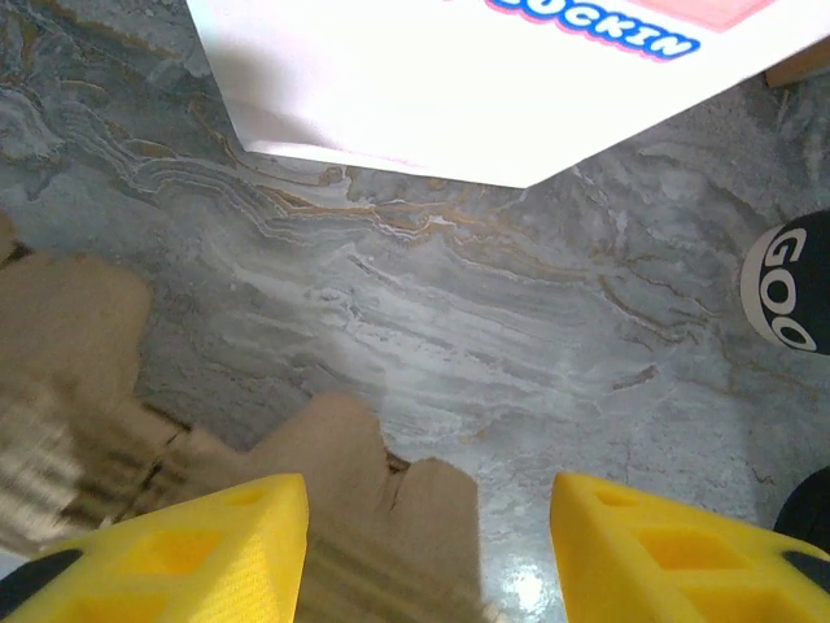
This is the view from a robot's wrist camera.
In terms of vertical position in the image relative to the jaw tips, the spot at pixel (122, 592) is further down.
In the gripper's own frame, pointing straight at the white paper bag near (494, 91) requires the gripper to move up.
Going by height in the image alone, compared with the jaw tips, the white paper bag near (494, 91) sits higher.
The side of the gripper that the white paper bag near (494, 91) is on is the right.
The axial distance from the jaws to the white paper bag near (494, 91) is 3 in.
